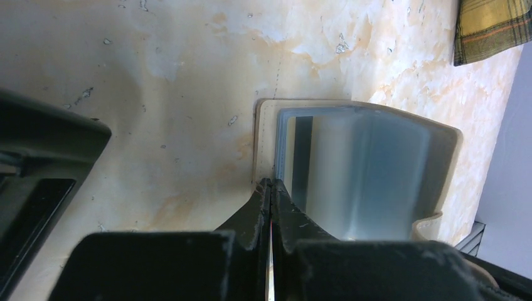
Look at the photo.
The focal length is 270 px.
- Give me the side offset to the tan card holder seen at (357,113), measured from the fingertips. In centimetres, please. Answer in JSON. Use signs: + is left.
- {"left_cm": -5.8}
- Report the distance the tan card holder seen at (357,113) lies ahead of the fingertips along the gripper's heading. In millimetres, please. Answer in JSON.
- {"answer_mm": 53}
